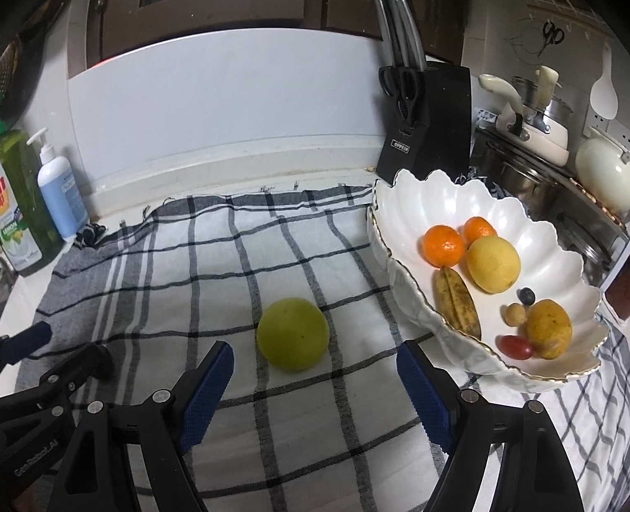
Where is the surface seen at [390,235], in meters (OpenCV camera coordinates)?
(0.072, -0.020, 0.238)

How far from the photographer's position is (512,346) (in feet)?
0.51

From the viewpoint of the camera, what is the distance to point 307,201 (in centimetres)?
33.5

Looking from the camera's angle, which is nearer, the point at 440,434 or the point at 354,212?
the point at 440,434

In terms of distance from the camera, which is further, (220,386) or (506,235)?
(506,235)

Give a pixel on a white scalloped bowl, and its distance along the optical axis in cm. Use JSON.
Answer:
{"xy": [457, 196], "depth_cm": 29.3}

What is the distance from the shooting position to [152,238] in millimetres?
271

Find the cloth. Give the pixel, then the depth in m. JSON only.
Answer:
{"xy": [228, 271], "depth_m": 0.235}

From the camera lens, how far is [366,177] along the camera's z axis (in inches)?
16.52

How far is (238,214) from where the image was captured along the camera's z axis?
0.31m

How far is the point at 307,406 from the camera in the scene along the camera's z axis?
145 millimetres

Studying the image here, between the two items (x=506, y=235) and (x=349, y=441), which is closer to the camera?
(x=349, y=441)

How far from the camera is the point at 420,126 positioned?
32.2 centimetres

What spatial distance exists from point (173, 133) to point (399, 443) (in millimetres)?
444

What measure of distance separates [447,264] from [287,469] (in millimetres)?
222

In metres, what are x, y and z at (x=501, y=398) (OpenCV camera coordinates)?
(0.152, 0.111, 0.141)

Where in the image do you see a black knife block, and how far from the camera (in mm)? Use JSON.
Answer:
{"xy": [427, 121], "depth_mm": 308}

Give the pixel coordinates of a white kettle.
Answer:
[606,171]

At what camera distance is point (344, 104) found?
0.37m

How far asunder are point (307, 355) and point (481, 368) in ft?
0.36

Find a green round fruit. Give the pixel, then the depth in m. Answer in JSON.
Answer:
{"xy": [292, 334], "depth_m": 0.148}

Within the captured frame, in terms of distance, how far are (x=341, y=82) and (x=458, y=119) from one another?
193mm
